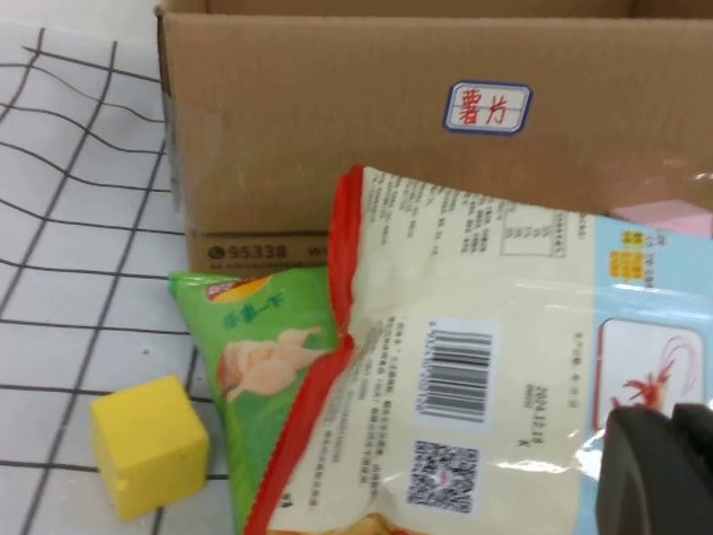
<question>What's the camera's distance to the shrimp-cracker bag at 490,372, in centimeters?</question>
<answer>About 24.4 cm from the camera.</answer>
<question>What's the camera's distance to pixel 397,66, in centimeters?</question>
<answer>About 34.3 cm from the camera.</answer>
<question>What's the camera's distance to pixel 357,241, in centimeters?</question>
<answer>About 29.6 cm from the camera.</answer>
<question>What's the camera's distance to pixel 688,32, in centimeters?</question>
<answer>About 34.4 cm from the camera.</answer>
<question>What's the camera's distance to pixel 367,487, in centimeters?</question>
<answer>About 23.9 cm from the camera.</answer>
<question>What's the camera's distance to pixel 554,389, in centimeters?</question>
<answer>About 24.0 cm from the camera.</answer>
